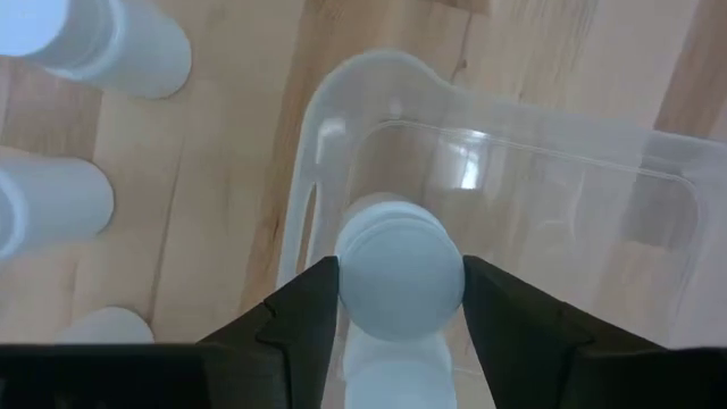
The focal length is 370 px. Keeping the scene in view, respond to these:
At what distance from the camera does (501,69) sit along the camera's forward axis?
0.567 ft

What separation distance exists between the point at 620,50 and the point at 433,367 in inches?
6.56

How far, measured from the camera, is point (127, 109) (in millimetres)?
179

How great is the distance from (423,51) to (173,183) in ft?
0.451

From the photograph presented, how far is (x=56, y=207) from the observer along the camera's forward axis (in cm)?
15.1

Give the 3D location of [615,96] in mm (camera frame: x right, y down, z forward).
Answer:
(119, -53, 173)

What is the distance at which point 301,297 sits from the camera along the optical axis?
0.253ft

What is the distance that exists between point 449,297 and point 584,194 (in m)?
0.118

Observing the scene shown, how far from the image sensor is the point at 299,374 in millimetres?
68

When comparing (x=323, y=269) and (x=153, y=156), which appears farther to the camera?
(x=153, y=156)

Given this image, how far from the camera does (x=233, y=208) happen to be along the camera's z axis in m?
0.185

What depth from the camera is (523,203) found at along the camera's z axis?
181 millimetres

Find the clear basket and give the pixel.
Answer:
(636, 170)

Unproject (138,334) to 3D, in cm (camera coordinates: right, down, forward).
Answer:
(-11.4, 6.4, 18.6)

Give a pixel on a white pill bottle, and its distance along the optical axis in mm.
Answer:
[397, 267], 103 mm

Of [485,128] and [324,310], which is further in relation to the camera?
[485,128]

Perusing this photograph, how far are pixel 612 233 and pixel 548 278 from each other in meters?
0.038

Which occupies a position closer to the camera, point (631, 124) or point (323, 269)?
point (323, 269)

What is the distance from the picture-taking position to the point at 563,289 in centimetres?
18.7
